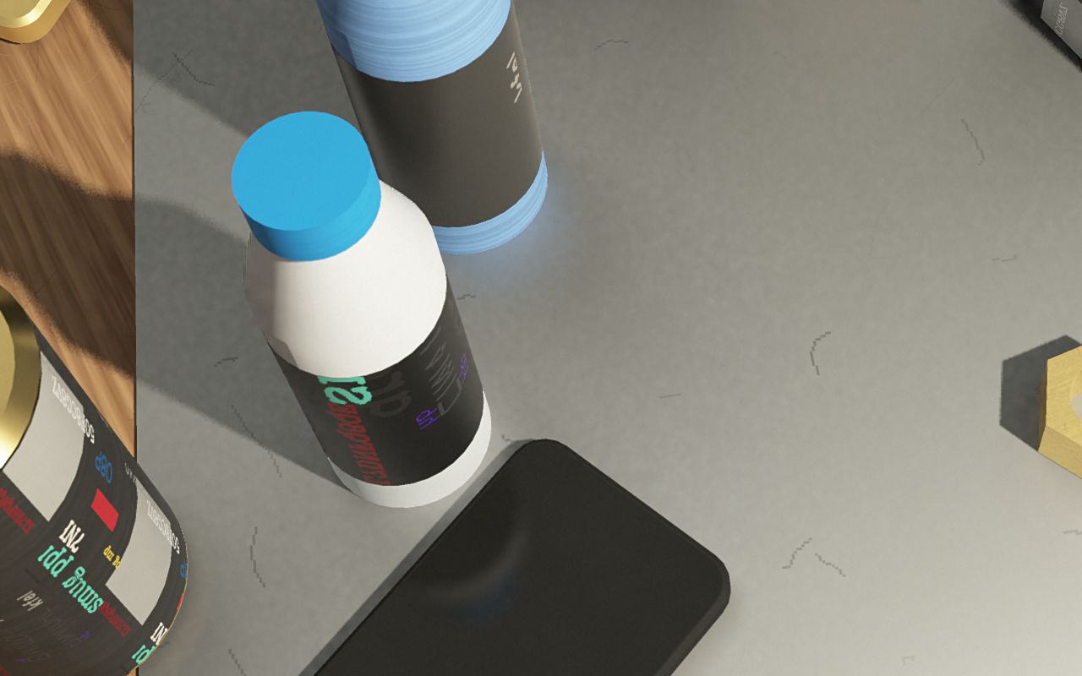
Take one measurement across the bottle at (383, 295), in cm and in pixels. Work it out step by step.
True size: about 4.4 cm
Edges: (272, 351), (444, 265)
Size in pixels = sqrt((444 - 272)^2 + (351 - 265)^2) = 192 px
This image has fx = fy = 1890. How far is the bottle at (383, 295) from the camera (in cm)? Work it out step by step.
Depth = focal length * true size / size in pixels = 1890 * 4.4 / 192 = 43.3 cm
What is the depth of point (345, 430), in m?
0.466
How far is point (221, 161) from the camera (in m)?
0.566
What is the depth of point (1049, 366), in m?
0.486
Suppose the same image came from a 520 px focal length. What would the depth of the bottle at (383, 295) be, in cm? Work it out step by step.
Depth = focal length * true size / size in pixels = 520 * 4.4 / 192 = 11.9 cm
